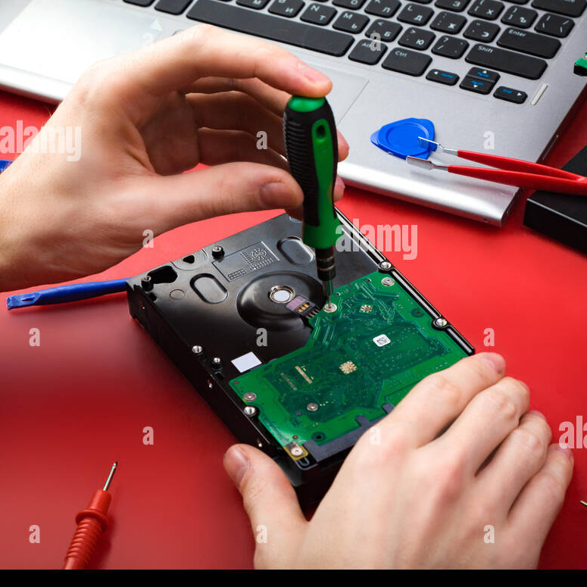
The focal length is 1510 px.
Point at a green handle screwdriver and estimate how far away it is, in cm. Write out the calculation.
Pixel: (316, 177)
Endpoints: (306, 98), (329, 297)
Size in pixels = √((329 − 306)² + (297 − 98)²) = 200 px
True size ≈ 8.6 cm
Depth = focal length × true size / size in pixels = 1510 × 8.6 / 200 = 64.9 cm
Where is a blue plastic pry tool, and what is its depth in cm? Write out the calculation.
Pixel: (65, 293)
Endpoints: (7, 303), (126, 283)
Size in pixels = √((126 − 7)² + (303 − 283)²) = 121 px
True size ≈ 5.9 cm
Depth = focal length × true size / size in pixels = 1510 × 5.9 / 121 = 73.6 cm
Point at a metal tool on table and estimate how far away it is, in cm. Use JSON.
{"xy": [529, 176], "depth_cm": 75.5}
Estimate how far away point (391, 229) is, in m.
0.769
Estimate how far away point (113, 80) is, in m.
0.668
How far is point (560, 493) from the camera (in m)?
0.652
